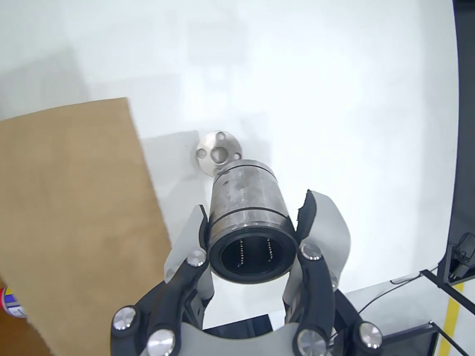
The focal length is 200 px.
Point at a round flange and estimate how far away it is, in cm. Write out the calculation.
Position in the image: (220, 147)
Edges: (198, 163), (235, 138)
Size in pixels = sqrt((235 - 198)^2 + (163 - 138)^2) = 45 px
Real size: about 5.5 cm
Distance from the camera = focal length * real size / size in pixels = 200 * 5.5 / 45 = 24.4 cm
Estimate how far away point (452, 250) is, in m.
0.555
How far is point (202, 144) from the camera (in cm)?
23.8
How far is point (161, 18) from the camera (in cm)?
20.9
